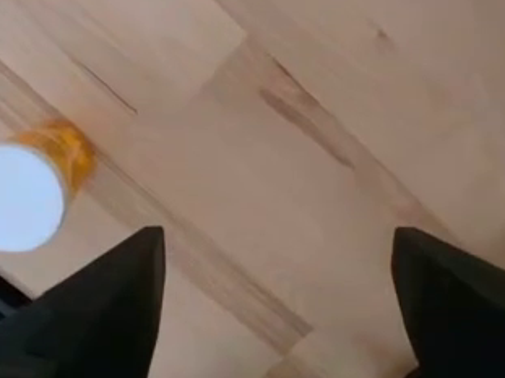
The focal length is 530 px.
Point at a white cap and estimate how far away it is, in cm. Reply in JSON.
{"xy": [7, 187], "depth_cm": 21.0}
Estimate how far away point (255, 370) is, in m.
0.317
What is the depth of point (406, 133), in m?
0.278
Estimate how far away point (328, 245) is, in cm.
29.5
